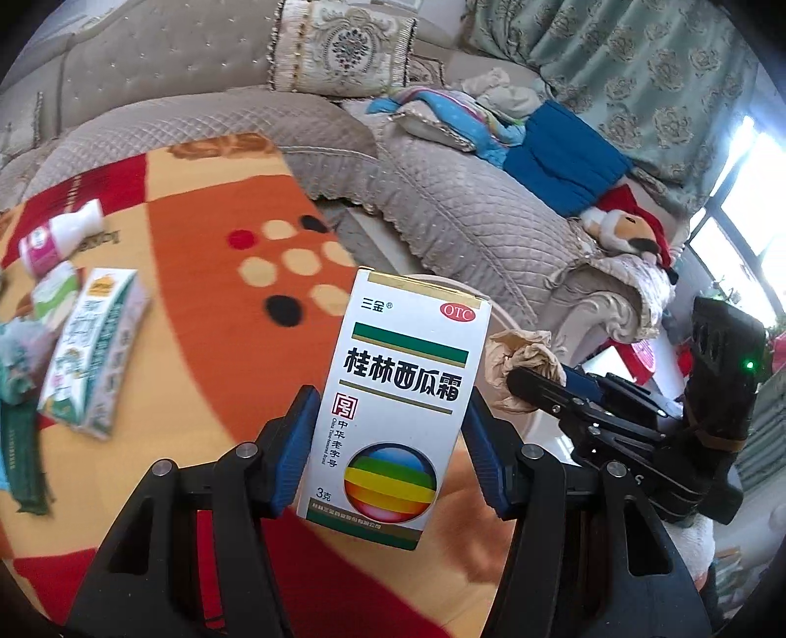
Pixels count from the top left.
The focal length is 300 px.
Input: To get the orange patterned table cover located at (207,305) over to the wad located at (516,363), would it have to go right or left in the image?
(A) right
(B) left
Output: A
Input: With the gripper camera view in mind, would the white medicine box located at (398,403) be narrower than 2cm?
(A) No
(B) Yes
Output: A
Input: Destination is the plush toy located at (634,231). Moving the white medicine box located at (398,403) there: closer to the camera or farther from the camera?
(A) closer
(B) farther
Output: B
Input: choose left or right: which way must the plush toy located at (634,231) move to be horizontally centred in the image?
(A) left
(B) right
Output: A
